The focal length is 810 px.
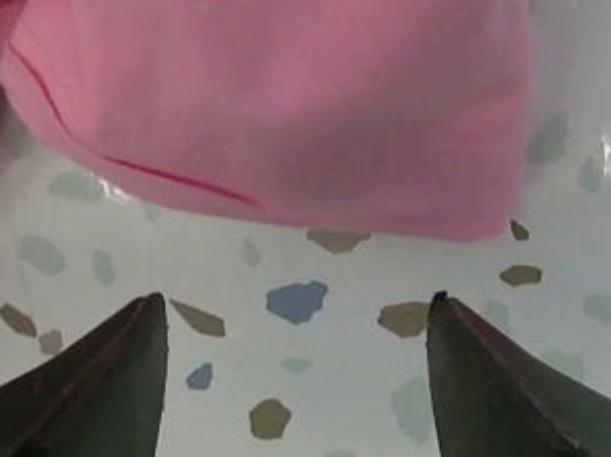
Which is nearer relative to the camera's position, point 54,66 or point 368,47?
point 368,47

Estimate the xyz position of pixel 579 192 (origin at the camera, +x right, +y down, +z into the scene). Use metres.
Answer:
(0.067, -0.009, 0.196)

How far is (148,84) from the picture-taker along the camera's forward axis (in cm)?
16.3

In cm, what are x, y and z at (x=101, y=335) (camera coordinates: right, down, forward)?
(-3.1, 1.6, 12.2)

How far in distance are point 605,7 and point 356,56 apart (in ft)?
0.222

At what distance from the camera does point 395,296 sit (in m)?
0.218

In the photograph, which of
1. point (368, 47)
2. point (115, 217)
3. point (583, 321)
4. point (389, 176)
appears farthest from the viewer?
point (115, 217)

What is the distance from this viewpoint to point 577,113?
0.190 meters

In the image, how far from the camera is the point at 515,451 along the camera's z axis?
9.0 cm

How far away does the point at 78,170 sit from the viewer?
0.746 feet

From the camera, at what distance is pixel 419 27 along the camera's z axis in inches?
5.72

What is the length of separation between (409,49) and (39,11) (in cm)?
8.5

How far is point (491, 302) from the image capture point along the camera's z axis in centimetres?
21.2

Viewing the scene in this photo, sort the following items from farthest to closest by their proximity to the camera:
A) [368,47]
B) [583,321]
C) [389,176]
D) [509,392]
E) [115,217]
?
[115,217], [583,321], [389,176], [368,47], [509,392]

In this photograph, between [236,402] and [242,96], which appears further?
[236,402]

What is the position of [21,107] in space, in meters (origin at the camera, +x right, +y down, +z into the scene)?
(-0.067, -0.029, 0.190)

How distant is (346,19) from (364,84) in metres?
0.013

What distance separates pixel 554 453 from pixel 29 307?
0.667 ft

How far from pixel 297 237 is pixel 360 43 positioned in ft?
0.264

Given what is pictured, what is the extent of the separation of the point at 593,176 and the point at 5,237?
0.551 ft

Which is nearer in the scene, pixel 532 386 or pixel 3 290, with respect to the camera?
pixel 532 386

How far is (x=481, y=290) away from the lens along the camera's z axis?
212mm

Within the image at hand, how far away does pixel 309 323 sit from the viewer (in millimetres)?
228
